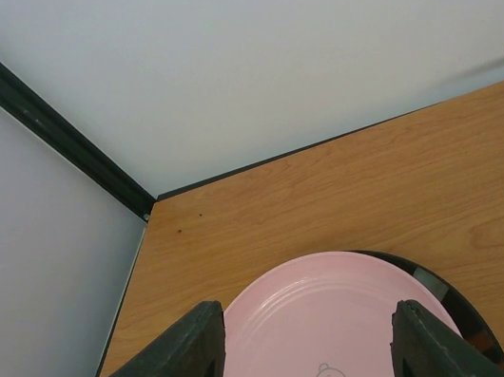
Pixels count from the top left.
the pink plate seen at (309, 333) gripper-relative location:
right by 3 millimetres, down by 153 millimetres, forward by 144 millimetres
